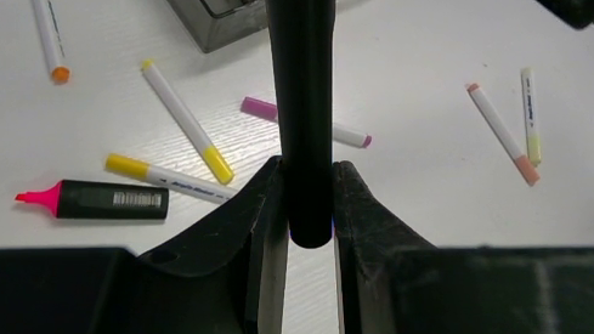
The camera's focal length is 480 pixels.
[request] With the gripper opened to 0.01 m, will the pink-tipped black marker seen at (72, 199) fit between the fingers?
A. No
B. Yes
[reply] A
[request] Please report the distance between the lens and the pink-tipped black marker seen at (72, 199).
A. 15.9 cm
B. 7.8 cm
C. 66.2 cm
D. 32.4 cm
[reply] D
